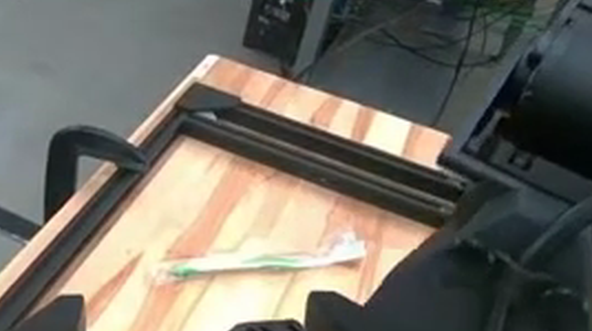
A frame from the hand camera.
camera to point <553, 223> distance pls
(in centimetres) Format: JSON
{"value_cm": 21.3}

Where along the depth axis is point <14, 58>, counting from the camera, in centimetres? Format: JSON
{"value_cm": 239.5}

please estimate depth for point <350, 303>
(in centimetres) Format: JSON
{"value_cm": 10.4}

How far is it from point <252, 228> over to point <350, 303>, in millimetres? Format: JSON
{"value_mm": 600}

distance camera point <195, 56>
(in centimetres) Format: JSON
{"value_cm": 269.0}

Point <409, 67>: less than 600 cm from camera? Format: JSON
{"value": true}

